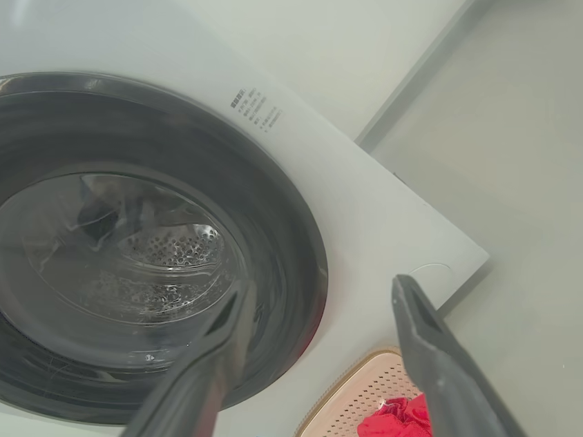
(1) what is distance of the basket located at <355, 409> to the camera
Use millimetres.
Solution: ~461 mm.
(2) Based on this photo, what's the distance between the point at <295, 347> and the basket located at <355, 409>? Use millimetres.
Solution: ~132 mm.
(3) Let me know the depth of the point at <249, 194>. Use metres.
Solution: ~0.360 m.
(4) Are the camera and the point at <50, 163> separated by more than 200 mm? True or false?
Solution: True.
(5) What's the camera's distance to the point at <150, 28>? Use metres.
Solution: ~0.311 m.
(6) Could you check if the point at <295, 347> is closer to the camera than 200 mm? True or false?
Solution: False.
